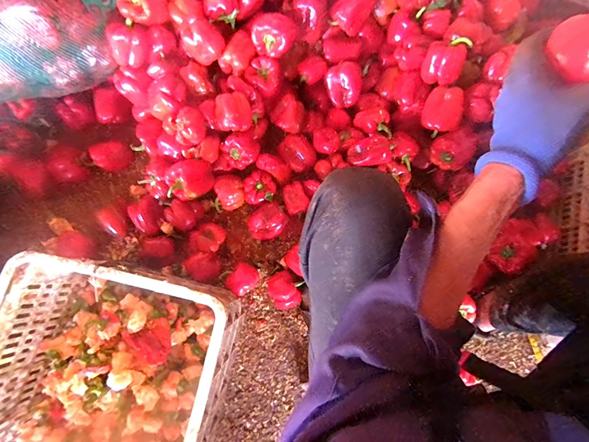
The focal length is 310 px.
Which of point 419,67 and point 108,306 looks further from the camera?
point 419,67

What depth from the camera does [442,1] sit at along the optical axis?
28.69 inches

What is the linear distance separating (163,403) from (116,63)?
0.728 meters

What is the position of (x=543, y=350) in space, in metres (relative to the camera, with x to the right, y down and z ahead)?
(0.586, 0.305, 0.722)

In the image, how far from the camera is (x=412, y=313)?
0.859 feet

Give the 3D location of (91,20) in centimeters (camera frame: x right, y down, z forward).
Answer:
(-43.1, -42.6, 65.4)

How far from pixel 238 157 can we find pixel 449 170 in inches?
19.68

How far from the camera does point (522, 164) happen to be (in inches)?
10.58

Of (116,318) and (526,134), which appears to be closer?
(526,134)

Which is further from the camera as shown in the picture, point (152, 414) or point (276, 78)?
point (276, 78)

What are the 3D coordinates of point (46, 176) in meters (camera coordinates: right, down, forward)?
(-0.628, -0.113, 0.778)

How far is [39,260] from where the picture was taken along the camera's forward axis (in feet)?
1.594

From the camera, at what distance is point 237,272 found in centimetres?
72.0

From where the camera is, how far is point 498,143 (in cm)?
30.8

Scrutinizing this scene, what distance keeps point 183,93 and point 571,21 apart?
2.142 ft

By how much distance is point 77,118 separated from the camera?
0.817 meters

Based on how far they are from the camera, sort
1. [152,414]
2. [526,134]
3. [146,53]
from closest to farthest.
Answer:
[526,134] < [152,414] < [146,53]

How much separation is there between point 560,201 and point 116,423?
1.080 m

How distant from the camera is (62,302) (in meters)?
0.604

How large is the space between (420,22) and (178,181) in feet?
2.283

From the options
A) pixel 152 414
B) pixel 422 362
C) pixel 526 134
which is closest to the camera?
pixel 422 362

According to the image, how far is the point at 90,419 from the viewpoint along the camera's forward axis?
0.556m

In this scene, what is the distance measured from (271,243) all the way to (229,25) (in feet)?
1.735
